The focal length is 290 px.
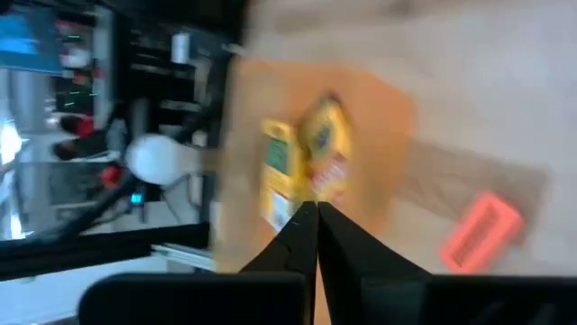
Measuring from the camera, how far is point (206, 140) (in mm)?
464

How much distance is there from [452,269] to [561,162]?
0.091 meters

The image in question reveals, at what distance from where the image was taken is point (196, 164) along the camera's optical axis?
0.368 meters

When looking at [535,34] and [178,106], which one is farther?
[178,106]

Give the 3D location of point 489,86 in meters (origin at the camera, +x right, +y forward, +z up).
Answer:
(0.122, 0.177, 0.047)

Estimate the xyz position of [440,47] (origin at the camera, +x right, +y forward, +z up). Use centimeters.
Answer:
(10.5, 20.1, 8.1)

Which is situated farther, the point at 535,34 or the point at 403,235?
the point at 403,235

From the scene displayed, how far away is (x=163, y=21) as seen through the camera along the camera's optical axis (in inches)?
15.59

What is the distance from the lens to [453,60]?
0.637 ft

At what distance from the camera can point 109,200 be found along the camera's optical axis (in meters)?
0.410

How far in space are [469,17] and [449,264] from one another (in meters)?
0.160

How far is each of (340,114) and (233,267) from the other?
0.752 ft

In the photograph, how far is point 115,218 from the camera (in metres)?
0.439

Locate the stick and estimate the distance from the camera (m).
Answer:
(482, 229), 0.172 m

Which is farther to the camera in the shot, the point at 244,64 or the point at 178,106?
the point at 178,106

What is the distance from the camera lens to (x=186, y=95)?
2.963 feet

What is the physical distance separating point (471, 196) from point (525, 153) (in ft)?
0.126

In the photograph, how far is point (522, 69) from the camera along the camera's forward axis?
0.537 feet
